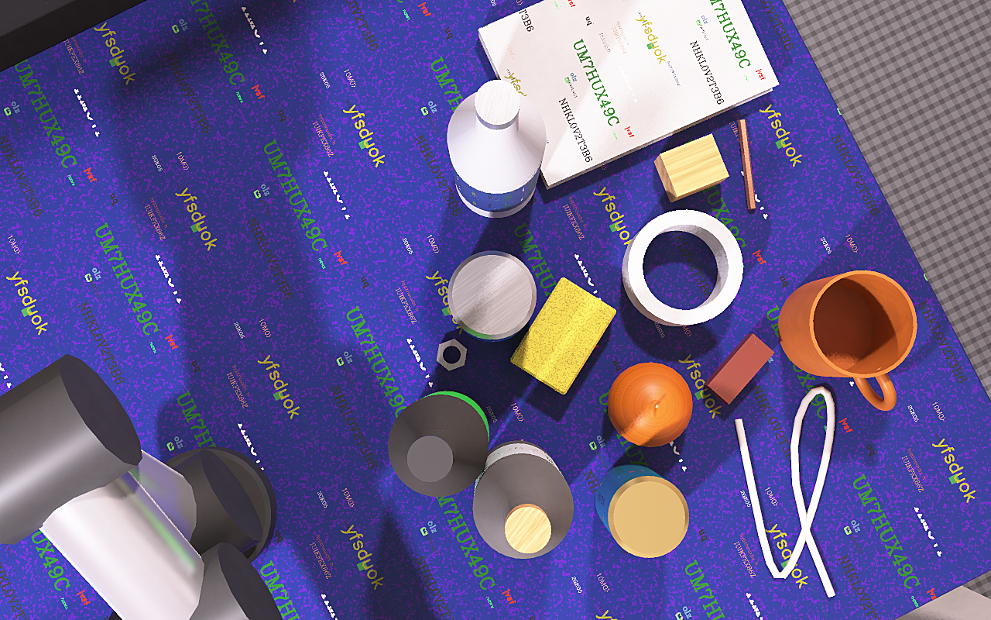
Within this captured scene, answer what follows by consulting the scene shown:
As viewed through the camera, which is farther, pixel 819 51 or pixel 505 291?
pixel 819 51

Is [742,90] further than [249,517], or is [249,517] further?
[742,90]

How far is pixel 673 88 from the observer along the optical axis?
1.032m

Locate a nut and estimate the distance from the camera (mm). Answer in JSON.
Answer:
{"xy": [442, 349], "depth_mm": 1030}

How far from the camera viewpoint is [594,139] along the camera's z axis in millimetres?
1029

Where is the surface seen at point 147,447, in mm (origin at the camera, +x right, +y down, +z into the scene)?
(-319, 126, 1039)

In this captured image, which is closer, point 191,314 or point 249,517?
point 249,517

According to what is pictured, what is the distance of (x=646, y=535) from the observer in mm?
915

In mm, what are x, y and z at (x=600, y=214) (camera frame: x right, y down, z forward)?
(97, -89, 1050)

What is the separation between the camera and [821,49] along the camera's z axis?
177.4 centimetres

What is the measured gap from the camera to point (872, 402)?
3.279 feet

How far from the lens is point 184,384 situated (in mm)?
1042

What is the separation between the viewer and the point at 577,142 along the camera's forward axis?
102.9 cm

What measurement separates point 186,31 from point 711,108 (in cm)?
49.0

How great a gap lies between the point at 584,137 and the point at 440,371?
0.251m

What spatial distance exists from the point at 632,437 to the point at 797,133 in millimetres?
325

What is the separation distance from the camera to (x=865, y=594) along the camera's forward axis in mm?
1034

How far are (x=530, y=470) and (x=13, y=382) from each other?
51.4 centimetres
